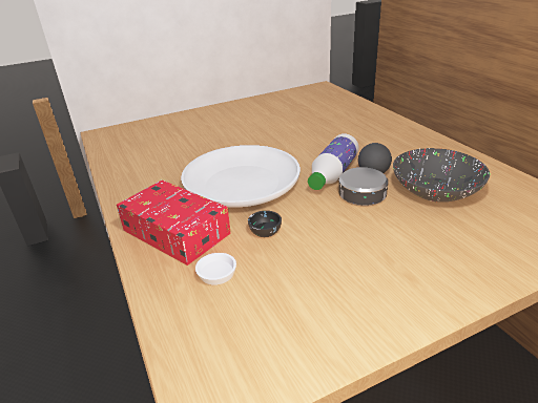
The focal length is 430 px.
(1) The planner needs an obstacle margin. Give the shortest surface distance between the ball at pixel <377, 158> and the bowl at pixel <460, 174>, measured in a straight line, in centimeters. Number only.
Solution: 1.1
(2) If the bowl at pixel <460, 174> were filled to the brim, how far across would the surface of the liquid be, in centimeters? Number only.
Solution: 15.4
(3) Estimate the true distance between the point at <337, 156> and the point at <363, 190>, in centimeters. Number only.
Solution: 9.9
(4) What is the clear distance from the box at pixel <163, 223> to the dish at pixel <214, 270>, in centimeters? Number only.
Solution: 1.8
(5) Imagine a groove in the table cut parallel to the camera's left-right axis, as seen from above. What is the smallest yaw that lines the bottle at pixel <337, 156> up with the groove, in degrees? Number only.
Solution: 62
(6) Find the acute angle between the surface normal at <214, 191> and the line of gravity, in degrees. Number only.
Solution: 1
